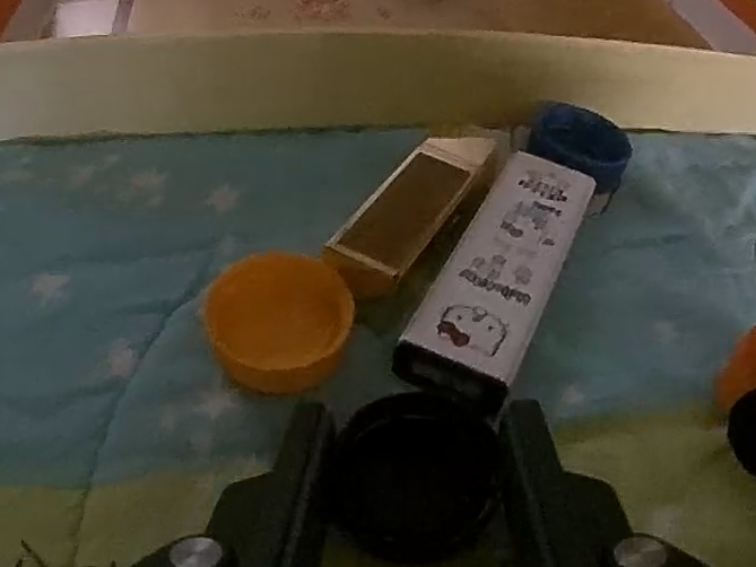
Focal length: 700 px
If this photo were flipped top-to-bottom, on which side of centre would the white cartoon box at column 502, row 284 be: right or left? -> Right.
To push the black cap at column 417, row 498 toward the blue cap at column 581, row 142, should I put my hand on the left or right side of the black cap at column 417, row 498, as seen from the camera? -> Left.
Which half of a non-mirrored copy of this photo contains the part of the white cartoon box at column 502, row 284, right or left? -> Right.
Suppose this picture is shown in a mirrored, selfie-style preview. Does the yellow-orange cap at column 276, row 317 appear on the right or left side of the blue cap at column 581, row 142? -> Right.
